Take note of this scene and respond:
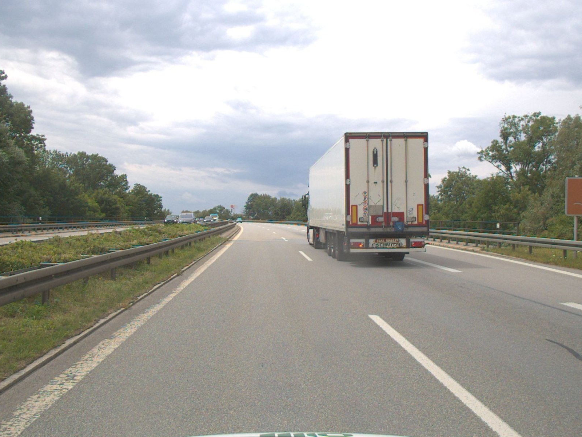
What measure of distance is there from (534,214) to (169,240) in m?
35.1

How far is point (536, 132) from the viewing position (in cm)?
7016

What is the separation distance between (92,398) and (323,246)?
74.5 ft

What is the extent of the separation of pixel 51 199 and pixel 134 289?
72362 millimetres

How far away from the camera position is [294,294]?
12.4m

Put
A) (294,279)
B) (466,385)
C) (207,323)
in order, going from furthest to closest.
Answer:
(294,279), (207,323), (466,385)

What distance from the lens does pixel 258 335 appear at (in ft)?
26.5

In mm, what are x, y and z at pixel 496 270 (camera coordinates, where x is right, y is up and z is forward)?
(6138, -1474, 17765)

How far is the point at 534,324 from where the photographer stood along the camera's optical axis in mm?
8954

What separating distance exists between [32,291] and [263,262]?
14.3 m

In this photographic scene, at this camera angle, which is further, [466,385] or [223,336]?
[223,336]

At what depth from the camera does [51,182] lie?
258 ft

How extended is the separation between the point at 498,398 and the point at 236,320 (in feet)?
15.6

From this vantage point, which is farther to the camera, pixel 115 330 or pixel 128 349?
pixel 115 330

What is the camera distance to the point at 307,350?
7.13m

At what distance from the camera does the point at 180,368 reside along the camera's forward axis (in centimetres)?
624

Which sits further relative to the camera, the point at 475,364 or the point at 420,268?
the point at 420,268

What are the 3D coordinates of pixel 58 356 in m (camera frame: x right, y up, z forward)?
(-2.59, -1.47, 6.50)

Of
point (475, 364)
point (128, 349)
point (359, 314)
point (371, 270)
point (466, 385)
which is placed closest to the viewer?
point (466, 385)

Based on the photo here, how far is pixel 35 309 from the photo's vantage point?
8.54 m

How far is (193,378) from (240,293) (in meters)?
6.77

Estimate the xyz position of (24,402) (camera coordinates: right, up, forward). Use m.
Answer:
(-2.31, -1.52, 5.04)

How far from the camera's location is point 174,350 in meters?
7.07
